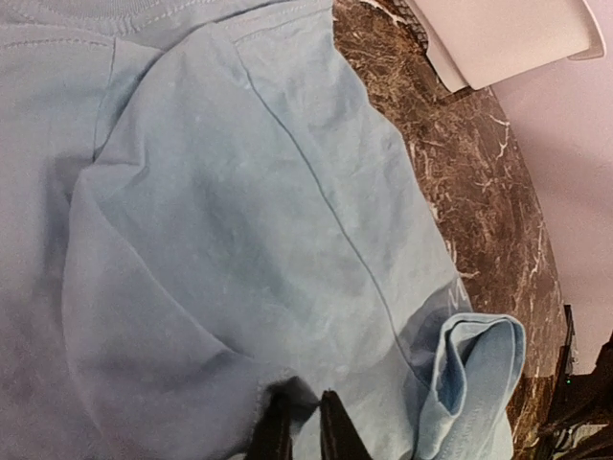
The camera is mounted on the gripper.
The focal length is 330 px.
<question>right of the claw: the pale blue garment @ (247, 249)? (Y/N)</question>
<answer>N</answer>
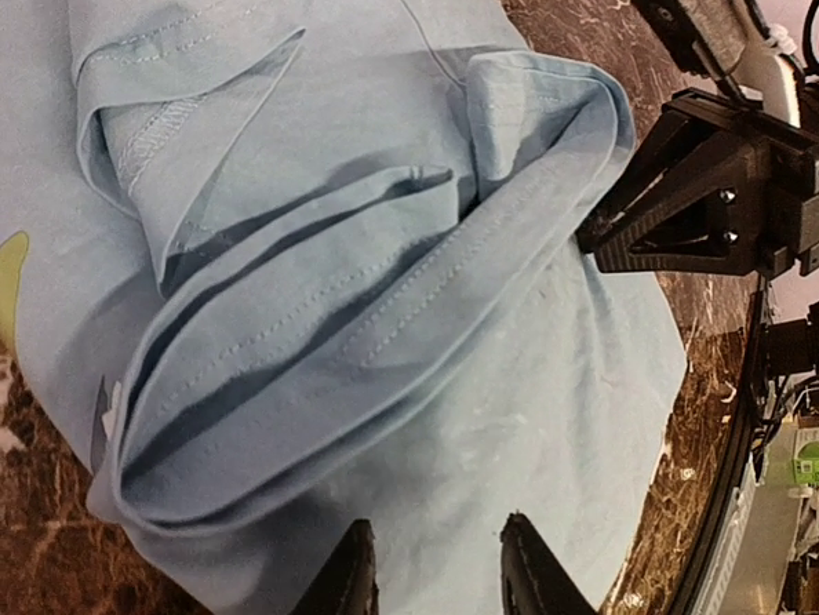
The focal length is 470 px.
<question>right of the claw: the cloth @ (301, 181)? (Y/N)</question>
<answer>N</answer>
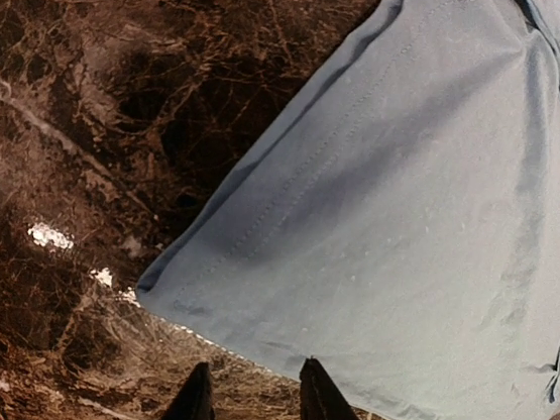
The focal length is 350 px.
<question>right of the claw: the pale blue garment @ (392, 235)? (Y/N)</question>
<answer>Y</answer>
